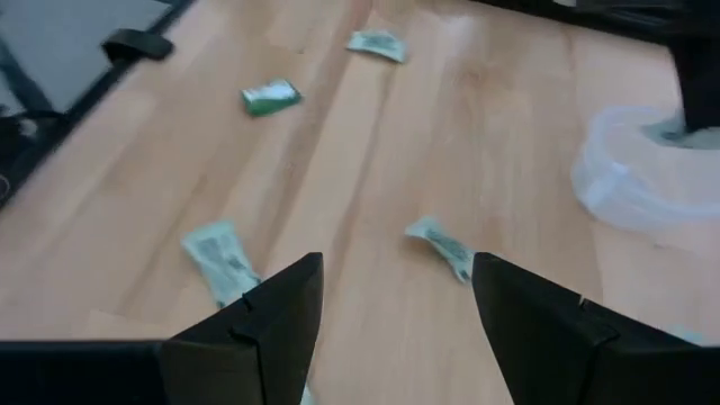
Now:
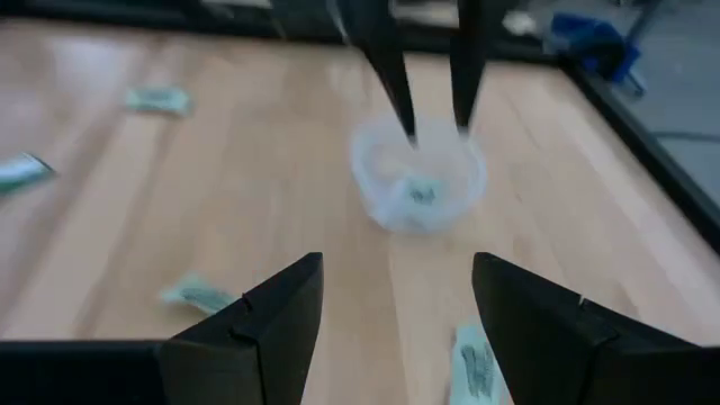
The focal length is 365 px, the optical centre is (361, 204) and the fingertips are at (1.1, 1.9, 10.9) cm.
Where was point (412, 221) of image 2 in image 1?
[618, 214]
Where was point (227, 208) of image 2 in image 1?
[449, 160]
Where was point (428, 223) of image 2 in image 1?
[633, 221]
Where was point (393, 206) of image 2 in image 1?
[604, 194]
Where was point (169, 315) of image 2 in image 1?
[409, 249]
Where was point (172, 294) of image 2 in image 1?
[413, 231]
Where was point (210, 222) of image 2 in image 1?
[435, 171]
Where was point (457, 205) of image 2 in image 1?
[668, 215]
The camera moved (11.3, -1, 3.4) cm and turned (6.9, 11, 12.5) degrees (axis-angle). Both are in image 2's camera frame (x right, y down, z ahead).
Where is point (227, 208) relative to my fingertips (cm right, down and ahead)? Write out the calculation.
Match in image 1: (449, 160)
Lens distortion: small
With the camera's turn undone = (449, 160) rotated by (-6.9, -11, -12.5) degrees = (371, 195)
Parallax in x = 371 - 227 = 144 px
Pixels from centre = 371 - 361 = 10 px
Depth = (focal length × move right - pixels from centre × move ahead) / parallax = (365 × 11.3 - 10 × 3.4) / 144 = (4124.5 - 34) / 144 = 4090.5 / 144 = 28.4 cm
Right of the camera = (x - centre x) × depth / focal length = (227 - 361) × 28.4 / 365 = -10.4 cm
Down from the camera = (y - centre y) × depth / focal length = (208 - 204) × 28.4 / 365 = 0.3 cm
Offset = (right, down, depth) - fingertips = (-10.4, 0.3, 28.4) - (1.1, 1.9, 10.9) = (-11.5, -1.6, 17.5) cm
Is that point where the fingertips would close? no
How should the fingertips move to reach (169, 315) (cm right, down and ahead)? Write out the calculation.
Match in image 1: (409, 249)
Lens distortion: small
With the camera's turn undone = (409, 249) rotated by (-6.9, -11, -12.5) degrees = (353, 290)
Parallax in x = 353 - 169 = 184 px
Pixels from centre = 353 - 361 = -8 px
Depth = (focal length × move right - pixels from centre × move ahead) / parallax = (365 × 11.3 - (-8) × 3.4) / 184 = (4124.5 - (-27.2)) / 184 = 4151.7 / 184 = 22.6 cm
Right of the camera = (x - centre x) × depth / focal length = (169 - 361) × 22.6 / 365 = -11.9 cm
Down from the camera = (y - centre y) × depth / focal length = (315 - 204) × 22.6 / 365 = 6.9 cm
Offset = (right, down, depth) - fingertips = (-11.9, 6.9, 22.6) - (1.1, 1.9, 10.9) = (-13.0, 5.0, 11.7) cm
Is that point where the fingertips would close? no
